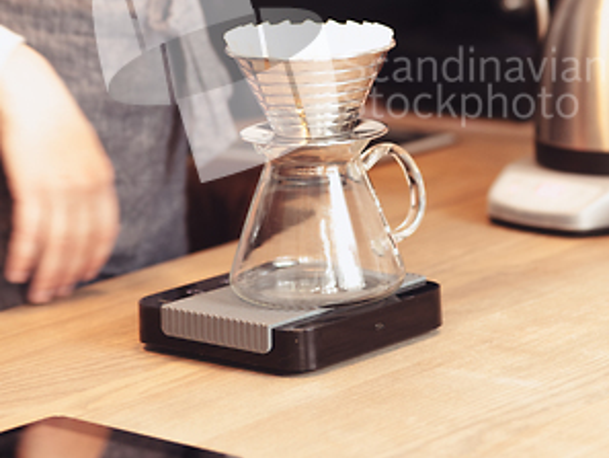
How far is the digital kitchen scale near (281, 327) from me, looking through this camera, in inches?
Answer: 45.2 in
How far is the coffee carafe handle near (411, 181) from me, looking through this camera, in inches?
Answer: 47.3 in
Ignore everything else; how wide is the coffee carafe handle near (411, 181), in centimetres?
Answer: 3.4 cm
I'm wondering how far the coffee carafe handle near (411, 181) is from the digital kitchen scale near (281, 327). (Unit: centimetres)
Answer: 12.9 cm
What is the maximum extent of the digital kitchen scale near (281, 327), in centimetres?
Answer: 18.6 cm
